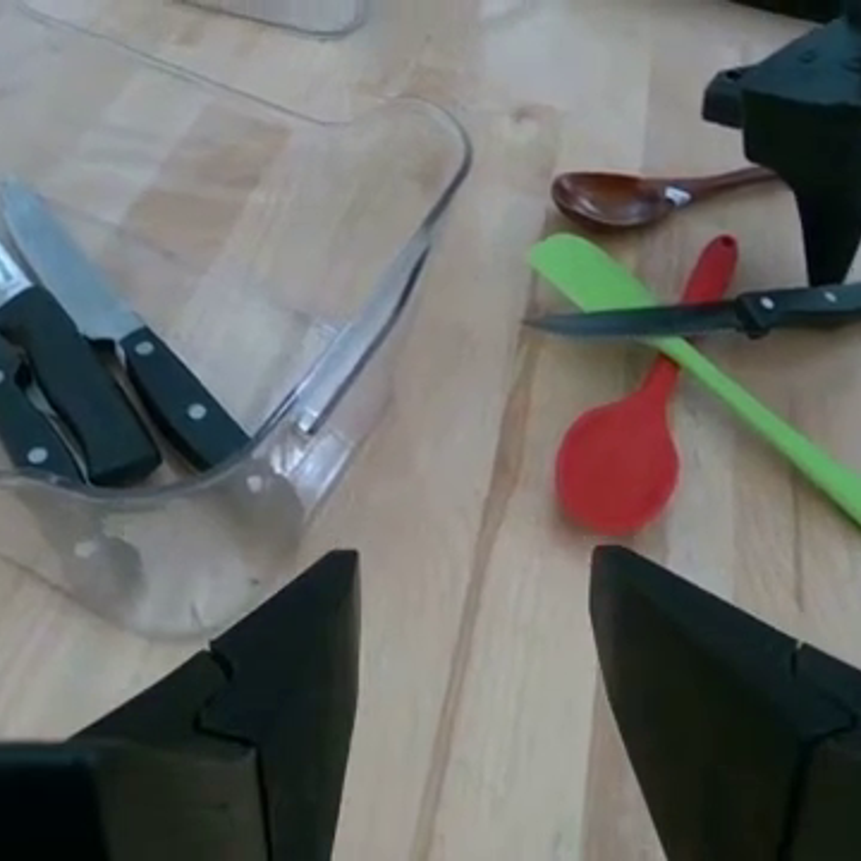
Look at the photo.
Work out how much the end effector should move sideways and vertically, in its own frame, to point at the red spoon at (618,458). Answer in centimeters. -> right 6.7 cm, down 4.5 cm
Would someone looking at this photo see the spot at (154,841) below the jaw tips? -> yes
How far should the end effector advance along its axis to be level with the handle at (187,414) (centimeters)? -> roughly 15.0 cm
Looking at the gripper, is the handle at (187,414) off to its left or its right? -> left
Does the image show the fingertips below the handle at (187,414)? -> yes
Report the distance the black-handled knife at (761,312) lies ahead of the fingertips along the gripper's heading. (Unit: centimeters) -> roughly 22.5 cm
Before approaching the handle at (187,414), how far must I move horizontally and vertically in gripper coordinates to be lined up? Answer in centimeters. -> left 8.1 cm, down 2.6 cm
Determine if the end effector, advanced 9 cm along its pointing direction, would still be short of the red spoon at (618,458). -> yes
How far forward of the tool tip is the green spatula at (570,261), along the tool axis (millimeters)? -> roughly 232 mm
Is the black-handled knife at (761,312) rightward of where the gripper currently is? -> yes
